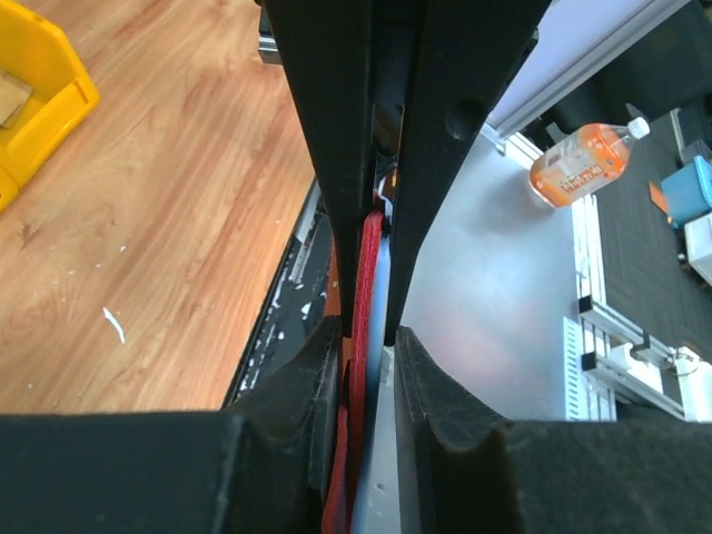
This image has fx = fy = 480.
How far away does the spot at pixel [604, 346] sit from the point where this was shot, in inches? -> 31.9
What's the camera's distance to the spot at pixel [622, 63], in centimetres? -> 234.3
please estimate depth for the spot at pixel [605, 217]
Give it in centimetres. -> 296.8
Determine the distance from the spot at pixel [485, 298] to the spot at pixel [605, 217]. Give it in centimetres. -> 269.7
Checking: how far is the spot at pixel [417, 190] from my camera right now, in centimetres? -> 11.4
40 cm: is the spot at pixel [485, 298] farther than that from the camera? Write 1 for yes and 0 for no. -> 1
